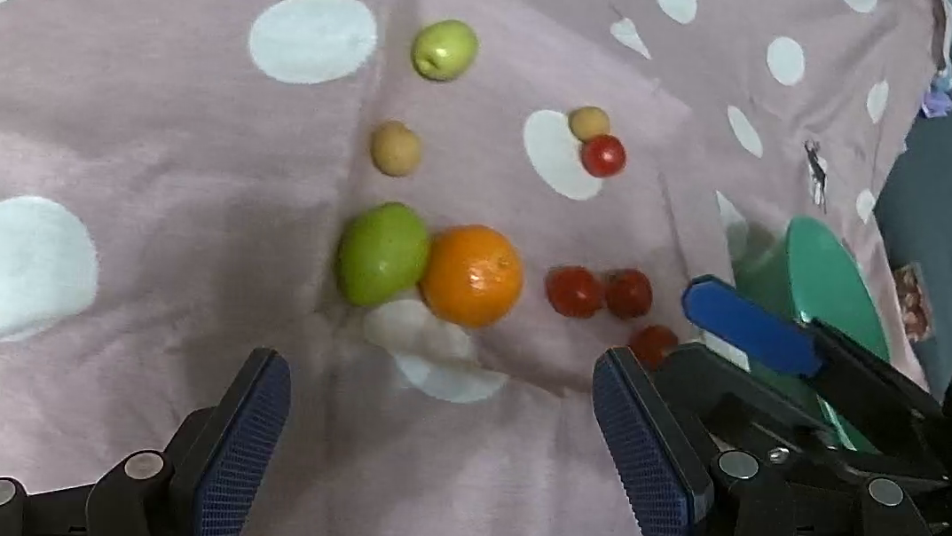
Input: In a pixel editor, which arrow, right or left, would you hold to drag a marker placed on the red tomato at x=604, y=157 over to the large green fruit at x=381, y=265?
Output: Left
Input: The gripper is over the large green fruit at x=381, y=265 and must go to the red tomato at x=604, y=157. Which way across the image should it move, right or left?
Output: Right
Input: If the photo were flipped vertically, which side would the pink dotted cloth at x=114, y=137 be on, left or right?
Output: Left
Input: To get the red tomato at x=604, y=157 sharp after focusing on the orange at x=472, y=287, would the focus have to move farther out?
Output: Yes
